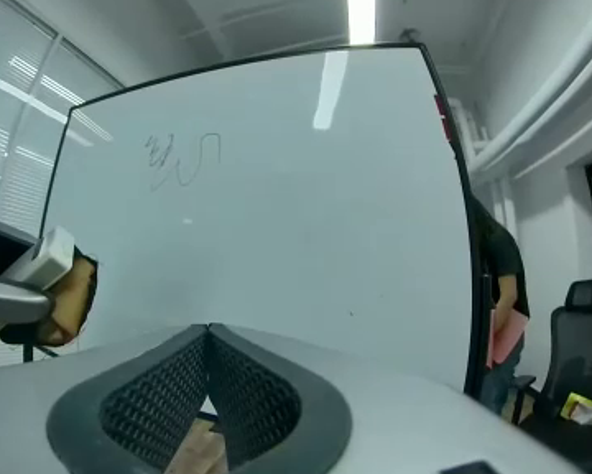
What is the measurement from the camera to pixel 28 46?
52.7cm

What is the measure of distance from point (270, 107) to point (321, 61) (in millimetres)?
194

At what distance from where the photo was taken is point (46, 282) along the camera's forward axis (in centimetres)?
12.5

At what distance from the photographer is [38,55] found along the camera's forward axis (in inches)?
23.48

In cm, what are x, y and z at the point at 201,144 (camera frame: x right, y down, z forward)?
(-23.1, -23.4, 56.3)

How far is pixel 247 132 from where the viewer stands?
0.560m

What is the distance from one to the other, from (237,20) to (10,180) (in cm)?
230.2

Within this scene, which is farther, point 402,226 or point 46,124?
point 46,124

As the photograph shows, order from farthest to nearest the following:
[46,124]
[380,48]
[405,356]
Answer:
[46,124] > [380,48] > [405,356]

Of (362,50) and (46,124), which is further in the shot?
(46,124)

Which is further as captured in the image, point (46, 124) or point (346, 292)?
point (46, 124)

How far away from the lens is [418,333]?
1.620ft

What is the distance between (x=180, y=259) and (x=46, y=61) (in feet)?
4.502

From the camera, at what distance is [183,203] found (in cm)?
54.9

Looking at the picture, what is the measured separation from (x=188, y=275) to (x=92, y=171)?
466 millimetres

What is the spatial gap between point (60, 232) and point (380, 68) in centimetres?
72.8

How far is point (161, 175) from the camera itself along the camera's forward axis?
558 millimetres

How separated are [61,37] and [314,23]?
216.8 cm

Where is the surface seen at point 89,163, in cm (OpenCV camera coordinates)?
(-63.3, -21.8, 57.2)

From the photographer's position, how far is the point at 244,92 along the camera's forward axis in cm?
57.4

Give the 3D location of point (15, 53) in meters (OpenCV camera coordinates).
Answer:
(-1.274, -0.860, 0.475)

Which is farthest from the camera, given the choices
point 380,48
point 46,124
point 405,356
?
point 46,124

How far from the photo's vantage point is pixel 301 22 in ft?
6.219
